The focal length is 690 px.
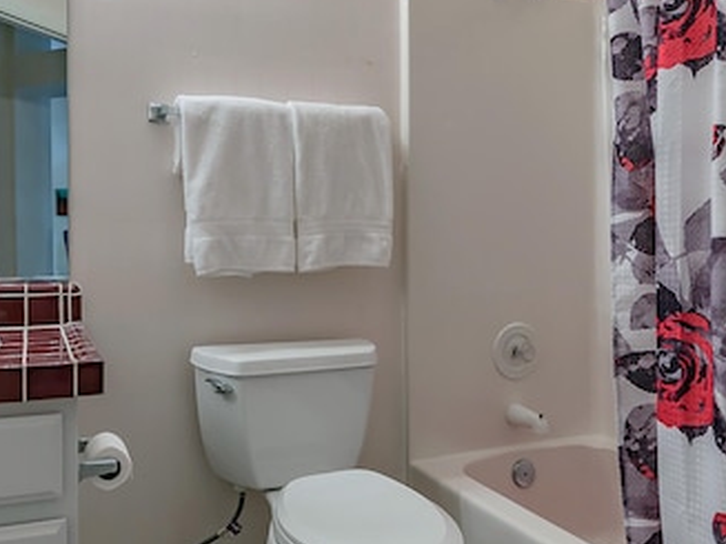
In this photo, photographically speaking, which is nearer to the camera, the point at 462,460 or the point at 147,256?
the point at 147,256

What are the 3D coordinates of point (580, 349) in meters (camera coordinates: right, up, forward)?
(0.70, -0.25, 2.32)

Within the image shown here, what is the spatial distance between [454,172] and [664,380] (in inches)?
41.1

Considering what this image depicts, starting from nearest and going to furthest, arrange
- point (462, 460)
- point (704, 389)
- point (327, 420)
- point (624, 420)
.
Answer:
1. point (704, 389)
2. point (624, 420)
3. point (327, 420)
4. point (462, 460)

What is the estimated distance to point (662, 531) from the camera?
1232 mm

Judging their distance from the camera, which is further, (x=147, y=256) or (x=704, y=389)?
(x=147, y=256)

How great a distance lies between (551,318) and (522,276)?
0.59 ft

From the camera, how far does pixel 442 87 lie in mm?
2044

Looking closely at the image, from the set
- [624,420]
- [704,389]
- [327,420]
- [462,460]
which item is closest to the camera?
[704,389]

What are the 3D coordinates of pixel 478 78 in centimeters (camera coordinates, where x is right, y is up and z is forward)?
(34, 58, 210)

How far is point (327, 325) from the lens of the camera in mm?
1926

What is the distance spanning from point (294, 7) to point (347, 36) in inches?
6.7

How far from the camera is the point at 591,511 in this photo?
2184mm

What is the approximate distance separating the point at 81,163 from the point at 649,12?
126 centimetres

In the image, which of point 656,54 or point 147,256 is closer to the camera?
point 656,54

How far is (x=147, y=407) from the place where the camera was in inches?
67.9

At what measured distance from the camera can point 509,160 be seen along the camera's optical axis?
2166mm

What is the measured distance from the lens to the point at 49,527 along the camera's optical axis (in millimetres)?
1015

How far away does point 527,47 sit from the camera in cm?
218

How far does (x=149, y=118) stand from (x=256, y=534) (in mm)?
1135

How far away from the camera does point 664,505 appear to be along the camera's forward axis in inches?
46.8

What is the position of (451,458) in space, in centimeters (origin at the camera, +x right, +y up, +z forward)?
(25, -55, 206)

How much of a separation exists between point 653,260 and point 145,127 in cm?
119
